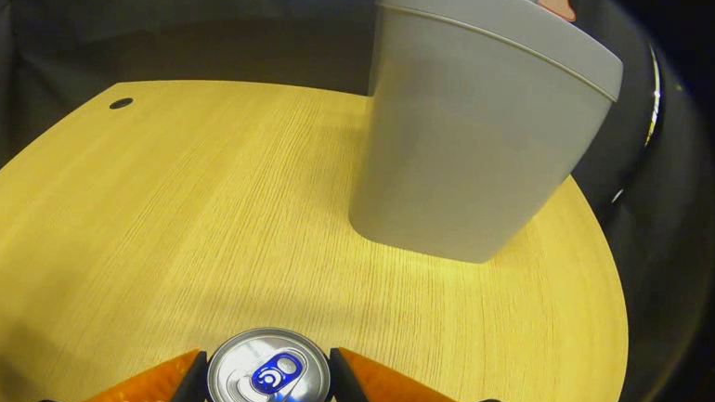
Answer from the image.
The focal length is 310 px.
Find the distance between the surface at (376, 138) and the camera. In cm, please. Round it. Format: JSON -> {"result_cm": 22}
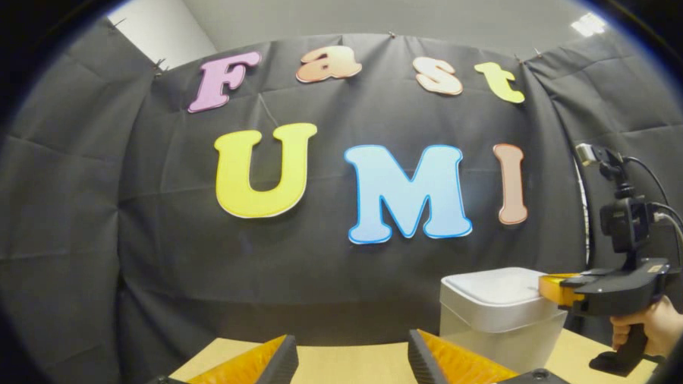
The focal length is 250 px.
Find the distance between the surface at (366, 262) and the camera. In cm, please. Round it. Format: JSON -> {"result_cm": 73}
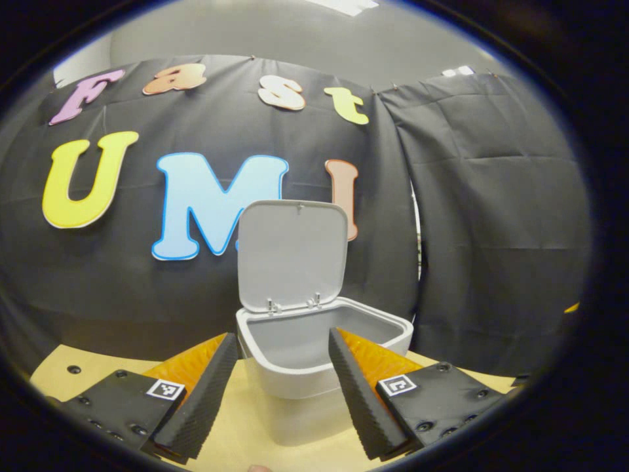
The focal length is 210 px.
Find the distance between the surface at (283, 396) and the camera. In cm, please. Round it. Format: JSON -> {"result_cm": 16}
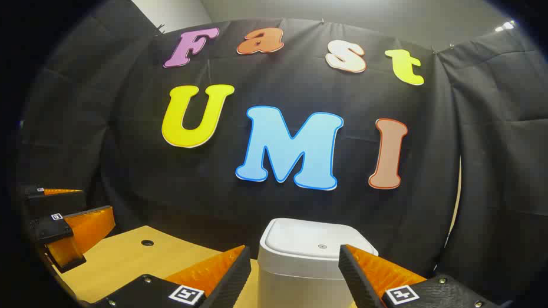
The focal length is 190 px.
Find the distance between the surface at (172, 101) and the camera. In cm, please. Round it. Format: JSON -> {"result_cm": 70}
